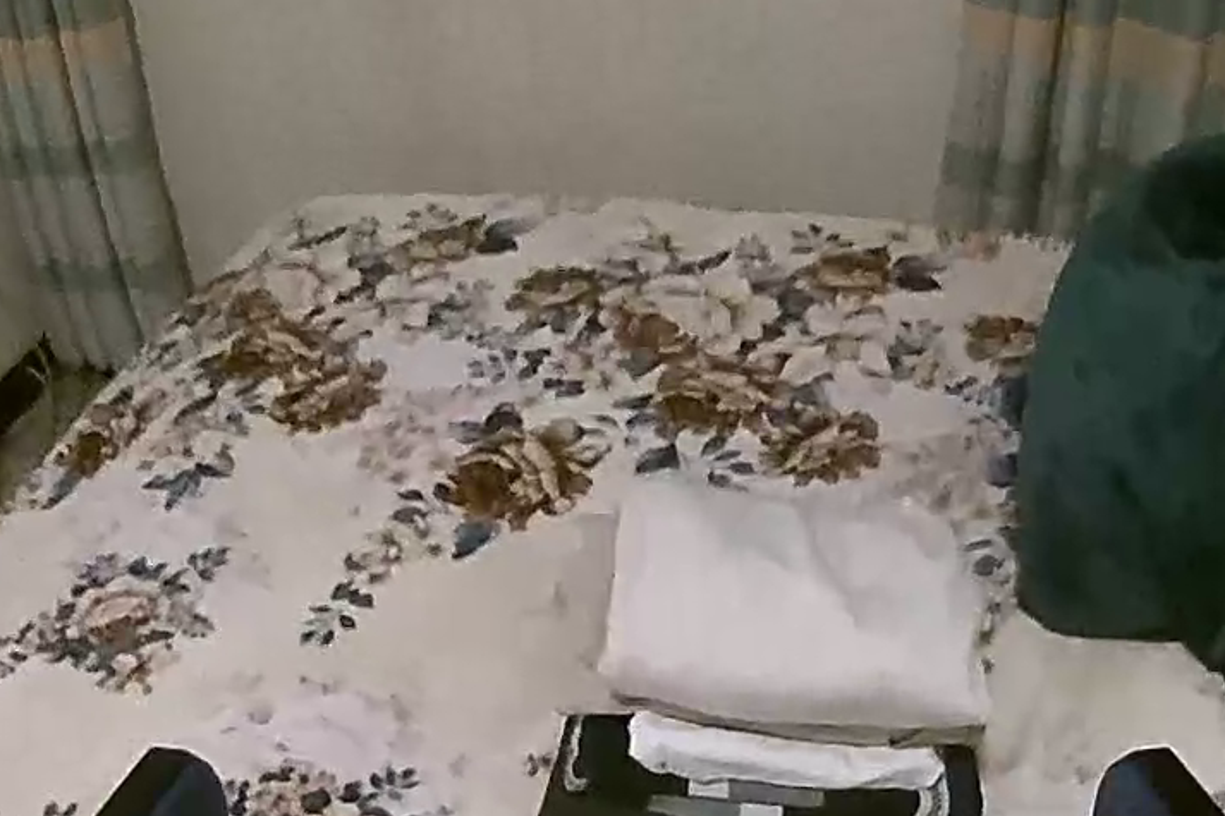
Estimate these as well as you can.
- Given a maximum jaw aperture of 20 cm, is the white garment at 815,608 too wide to be grasped between the jaws? (Y/N)
- N.
- In which horizontal direction must the white garment at 815,608 be translated to be centred in the frame?
- Left.
